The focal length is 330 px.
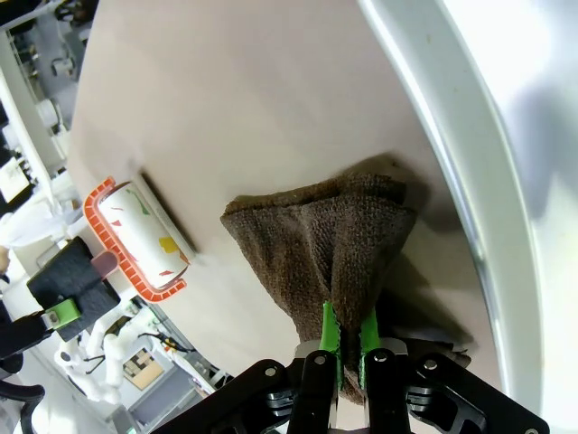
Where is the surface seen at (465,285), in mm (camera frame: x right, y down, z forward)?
(86, 28, 140)

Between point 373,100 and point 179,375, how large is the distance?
19.237ft

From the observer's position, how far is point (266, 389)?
0.088m

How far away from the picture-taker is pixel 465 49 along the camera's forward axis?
0.272 ft

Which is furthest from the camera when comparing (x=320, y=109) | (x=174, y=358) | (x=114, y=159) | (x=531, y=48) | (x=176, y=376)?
(x=176, y=376)

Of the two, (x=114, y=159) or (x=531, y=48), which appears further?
(x=114, y=159)

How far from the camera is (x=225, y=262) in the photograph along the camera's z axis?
30.4cm

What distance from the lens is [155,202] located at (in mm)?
315

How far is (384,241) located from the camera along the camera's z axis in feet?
0.389

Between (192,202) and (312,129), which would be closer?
(312,129)

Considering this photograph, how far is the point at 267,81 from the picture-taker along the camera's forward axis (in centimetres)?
14.7

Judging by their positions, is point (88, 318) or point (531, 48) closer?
point (531, 48)

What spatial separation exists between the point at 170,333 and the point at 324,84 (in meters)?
2.067

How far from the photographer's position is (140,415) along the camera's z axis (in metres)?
4.681

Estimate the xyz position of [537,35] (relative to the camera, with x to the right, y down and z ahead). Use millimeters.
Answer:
(76, -57, 64)

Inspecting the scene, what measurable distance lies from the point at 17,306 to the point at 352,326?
6484 millimetres

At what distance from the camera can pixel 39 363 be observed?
12.820 ft

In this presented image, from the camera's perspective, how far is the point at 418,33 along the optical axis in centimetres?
7.7

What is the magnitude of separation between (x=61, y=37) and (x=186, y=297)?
208.3 cm

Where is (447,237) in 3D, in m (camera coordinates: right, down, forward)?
(0.071, 0.005, 0.132)

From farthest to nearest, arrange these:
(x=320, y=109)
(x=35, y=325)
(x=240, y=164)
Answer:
(x=35, y=325)
(x=240, y=164)
(x=320, y=109)

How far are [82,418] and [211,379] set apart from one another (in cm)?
362.5

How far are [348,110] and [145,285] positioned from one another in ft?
0.871
